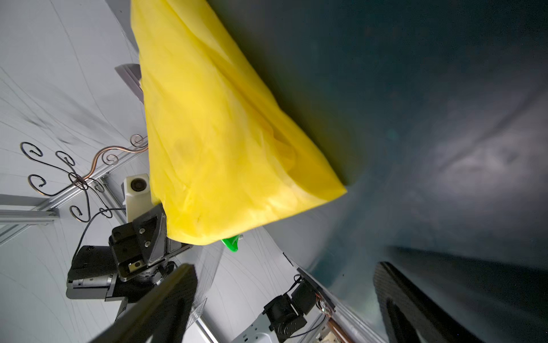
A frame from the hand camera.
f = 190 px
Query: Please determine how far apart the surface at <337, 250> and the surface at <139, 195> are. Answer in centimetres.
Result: Looks like 29.8 centimetres.
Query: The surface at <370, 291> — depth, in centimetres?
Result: Roughly 15.3 centimetres from the viewpoint.
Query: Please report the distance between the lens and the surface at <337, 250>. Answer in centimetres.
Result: The depth is 15.6 centimetres.
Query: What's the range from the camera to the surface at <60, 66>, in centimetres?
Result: 47.2 centimetres.
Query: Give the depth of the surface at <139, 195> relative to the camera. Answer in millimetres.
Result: It's 296 millimetres away.
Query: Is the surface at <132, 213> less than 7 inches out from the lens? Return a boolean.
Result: False
